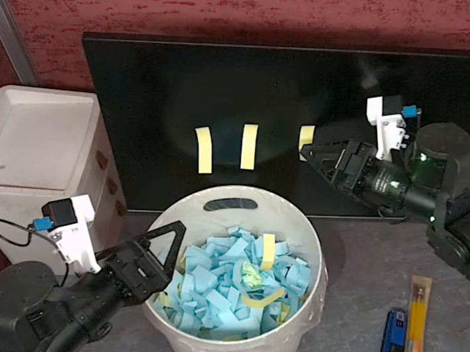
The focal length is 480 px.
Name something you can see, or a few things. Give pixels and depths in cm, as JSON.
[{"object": "white styrofoam box", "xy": [34, 148], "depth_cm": 89.1}, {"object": "white plastic waste basket", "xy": [240, 300], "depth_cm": 71.3}, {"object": "blue paper scraps pile", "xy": [241, 284], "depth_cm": 73.8}]
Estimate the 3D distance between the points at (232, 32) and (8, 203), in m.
0.54
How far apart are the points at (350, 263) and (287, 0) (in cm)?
55.4
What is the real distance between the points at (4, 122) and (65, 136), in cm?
13.4
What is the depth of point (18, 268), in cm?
45.3
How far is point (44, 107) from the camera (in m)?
0.96
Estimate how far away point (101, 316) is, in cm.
52.4
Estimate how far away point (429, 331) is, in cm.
91.7
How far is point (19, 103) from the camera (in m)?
0.96
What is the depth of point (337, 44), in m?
1.03
